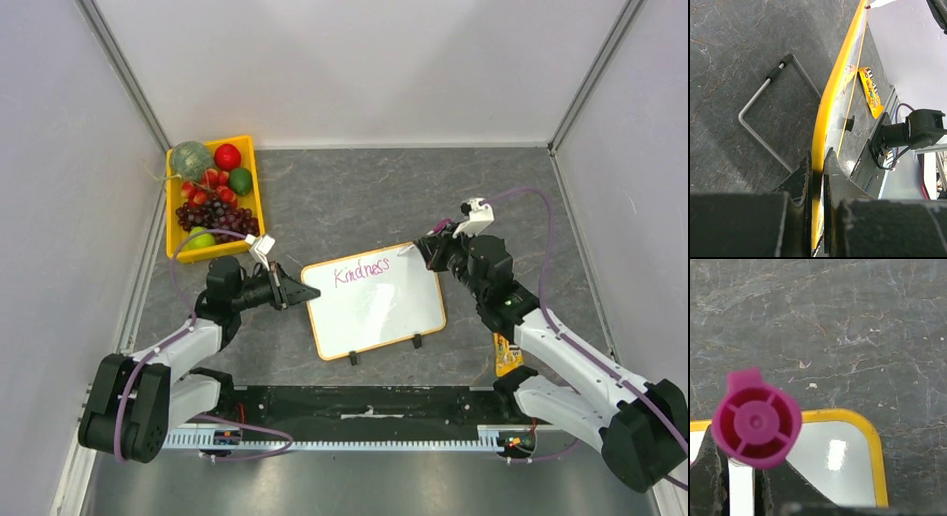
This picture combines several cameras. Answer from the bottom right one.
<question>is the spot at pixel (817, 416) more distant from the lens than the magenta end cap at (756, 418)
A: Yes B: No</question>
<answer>A: Yes</answer>
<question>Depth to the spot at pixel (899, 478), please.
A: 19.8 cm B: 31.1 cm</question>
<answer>B: 31.1 cm</answer>
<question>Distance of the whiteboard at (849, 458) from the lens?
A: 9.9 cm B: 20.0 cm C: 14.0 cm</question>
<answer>B: 20.0 cm</answer>
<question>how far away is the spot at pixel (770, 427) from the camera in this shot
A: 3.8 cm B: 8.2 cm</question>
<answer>B: 8.2 cm</answer>
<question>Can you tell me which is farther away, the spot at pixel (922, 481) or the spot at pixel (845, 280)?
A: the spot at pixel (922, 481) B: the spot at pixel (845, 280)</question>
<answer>B: the spot at pixel (845, 280)</answer>
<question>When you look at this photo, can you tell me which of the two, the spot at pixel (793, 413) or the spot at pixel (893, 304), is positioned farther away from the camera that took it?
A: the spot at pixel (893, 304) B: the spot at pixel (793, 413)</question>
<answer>A: the spot at pixel (893, 304)</answer>
